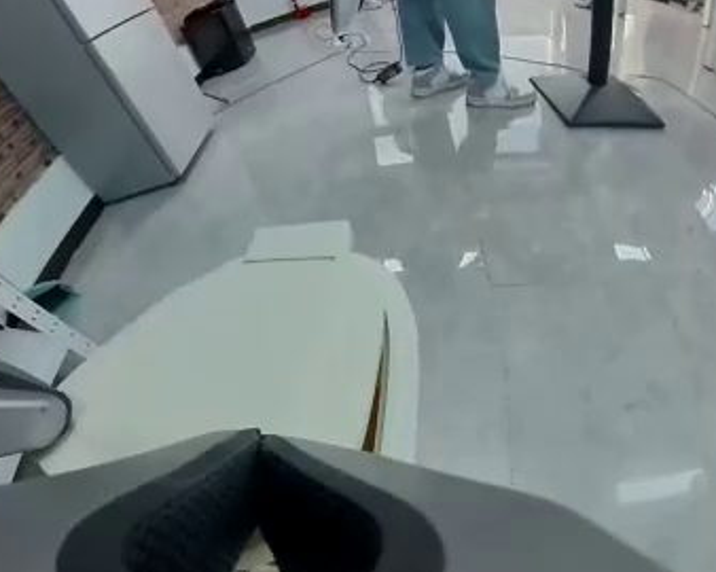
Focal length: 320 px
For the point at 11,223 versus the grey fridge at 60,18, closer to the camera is the grey fridge at 60,18.
